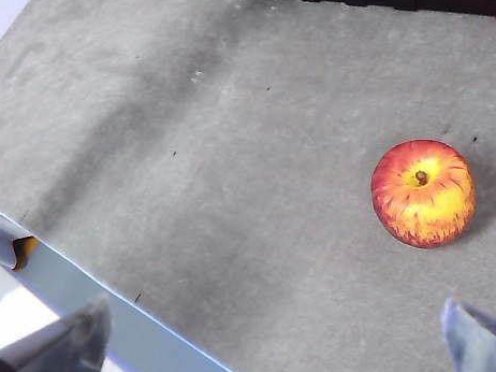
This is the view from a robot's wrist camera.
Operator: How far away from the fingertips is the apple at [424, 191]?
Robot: Roughly 212 millimetres
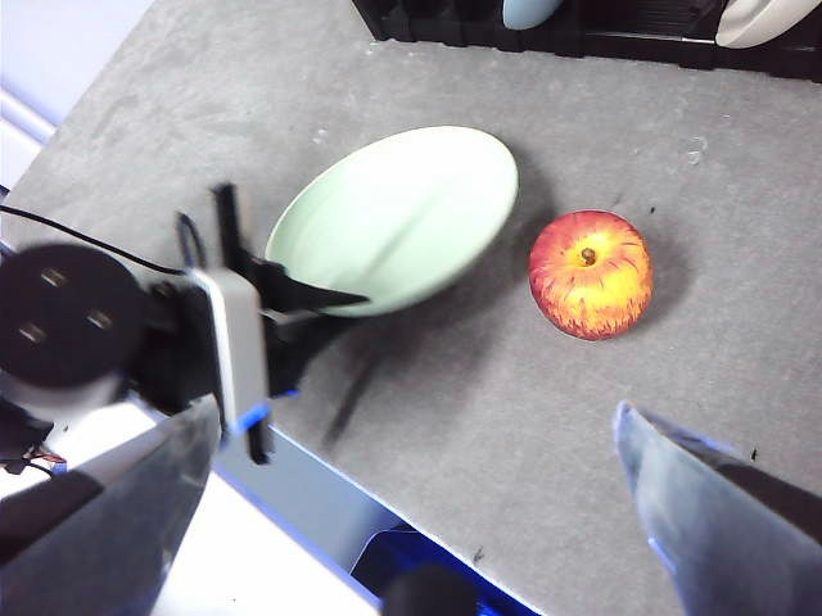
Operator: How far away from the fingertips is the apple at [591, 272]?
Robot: Roughly 212 millimetres
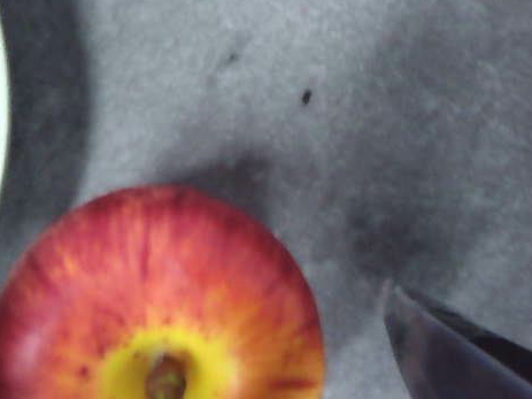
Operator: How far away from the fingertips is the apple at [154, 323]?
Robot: Roughly 45 millimetres
